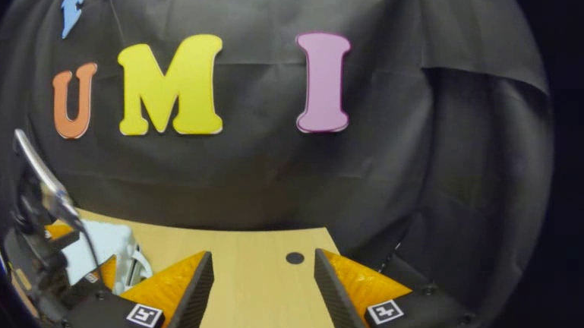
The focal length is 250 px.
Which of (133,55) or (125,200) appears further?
(125,200)

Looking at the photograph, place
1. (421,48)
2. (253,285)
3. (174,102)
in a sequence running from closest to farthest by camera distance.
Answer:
(253,285) < (174,102) < (421,48)

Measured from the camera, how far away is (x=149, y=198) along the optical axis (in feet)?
2.359

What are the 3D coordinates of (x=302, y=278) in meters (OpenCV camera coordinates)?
(0.037, 0.354, 0.585)

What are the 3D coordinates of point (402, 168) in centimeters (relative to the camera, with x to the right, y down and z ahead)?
(39.6, 2.2, 79.4)

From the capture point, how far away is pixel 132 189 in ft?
2.308

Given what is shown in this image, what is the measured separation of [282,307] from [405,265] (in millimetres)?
659

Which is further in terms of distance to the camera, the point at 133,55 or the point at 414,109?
the point at 414,109

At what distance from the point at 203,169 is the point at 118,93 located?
1.385ft

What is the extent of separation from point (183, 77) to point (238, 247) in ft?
2.002

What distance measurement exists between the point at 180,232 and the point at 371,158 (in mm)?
713

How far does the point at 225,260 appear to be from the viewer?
0.630m

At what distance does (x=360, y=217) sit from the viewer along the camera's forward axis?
0.833m

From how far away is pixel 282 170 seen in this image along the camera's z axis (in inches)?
28.23

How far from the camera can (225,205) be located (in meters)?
0.752

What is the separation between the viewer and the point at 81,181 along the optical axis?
692mm

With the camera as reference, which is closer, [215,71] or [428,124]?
[215,71]

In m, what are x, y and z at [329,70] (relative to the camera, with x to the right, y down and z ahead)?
(0.116, -0.305, 0.639)

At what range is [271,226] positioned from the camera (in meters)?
0.801

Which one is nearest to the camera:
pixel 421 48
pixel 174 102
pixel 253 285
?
pixel 253 285

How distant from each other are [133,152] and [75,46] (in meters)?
0.588

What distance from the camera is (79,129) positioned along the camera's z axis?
63.3 centimetres

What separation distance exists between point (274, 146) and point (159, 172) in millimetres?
387
